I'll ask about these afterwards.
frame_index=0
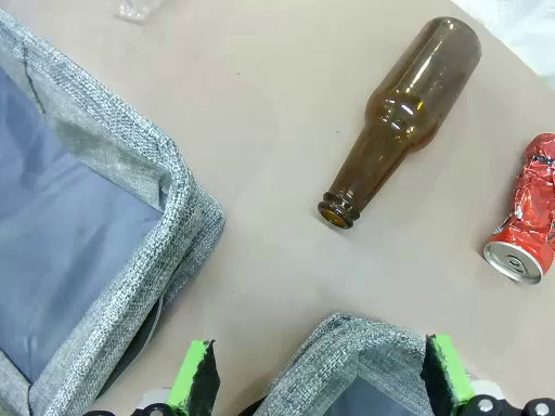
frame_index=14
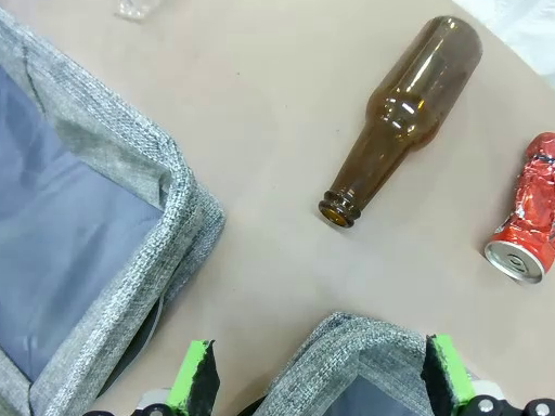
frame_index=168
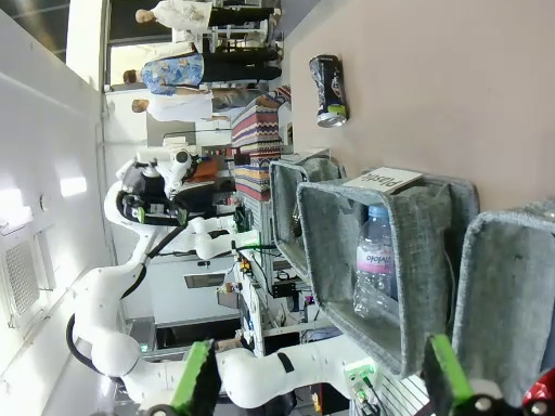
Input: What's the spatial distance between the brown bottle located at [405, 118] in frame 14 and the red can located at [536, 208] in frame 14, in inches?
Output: ~5.0 inches.
